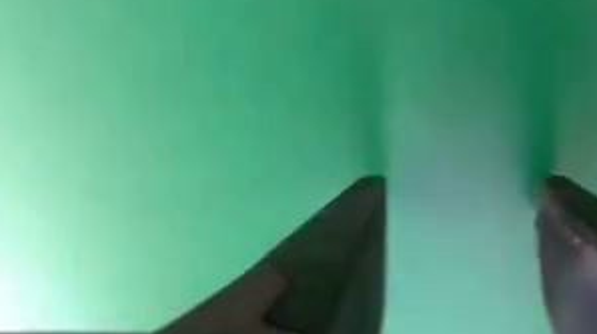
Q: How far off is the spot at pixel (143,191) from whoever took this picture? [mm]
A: About 123 mm.
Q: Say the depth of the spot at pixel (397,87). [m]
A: About 0.105 m.
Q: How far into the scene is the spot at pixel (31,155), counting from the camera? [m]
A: About 0.123 m.
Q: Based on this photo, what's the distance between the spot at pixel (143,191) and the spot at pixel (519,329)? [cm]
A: About 7.5 cm.
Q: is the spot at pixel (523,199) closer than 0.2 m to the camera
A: Yep.
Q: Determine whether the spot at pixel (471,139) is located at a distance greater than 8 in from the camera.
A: Nope.
